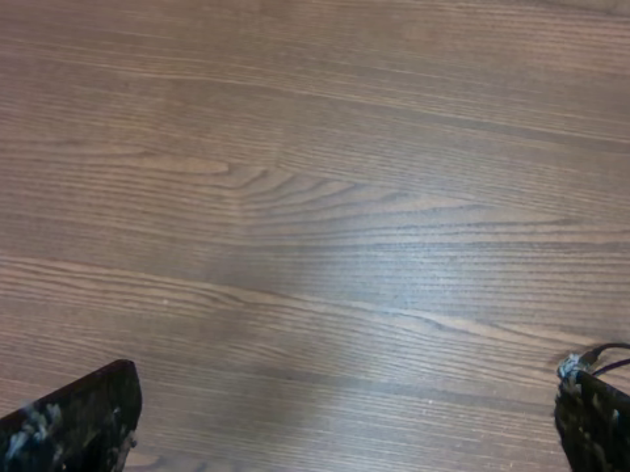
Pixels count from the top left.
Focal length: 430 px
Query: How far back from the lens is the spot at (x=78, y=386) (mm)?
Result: 82 mm
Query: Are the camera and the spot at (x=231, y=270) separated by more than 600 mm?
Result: no
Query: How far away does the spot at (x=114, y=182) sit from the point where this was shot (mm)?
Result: 448 mm
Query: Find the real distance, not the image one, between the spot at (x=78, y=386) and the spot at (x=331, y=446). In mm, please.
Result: 367 mm
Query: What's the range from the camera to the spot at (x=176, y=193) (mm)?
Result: 445 mm
